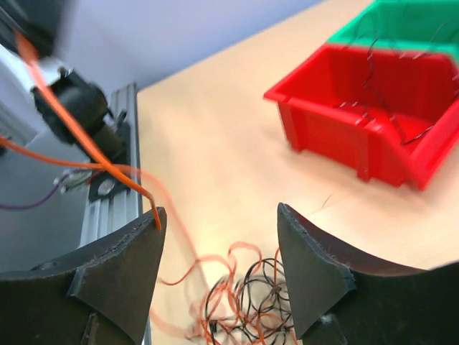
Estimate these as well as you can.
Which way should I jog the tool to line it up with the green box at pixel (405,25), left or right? right
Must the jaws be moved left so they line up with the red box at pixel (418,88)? No.
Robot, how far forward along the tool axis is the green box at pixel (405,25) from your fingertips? Roughly 313mm ahead of the tips.
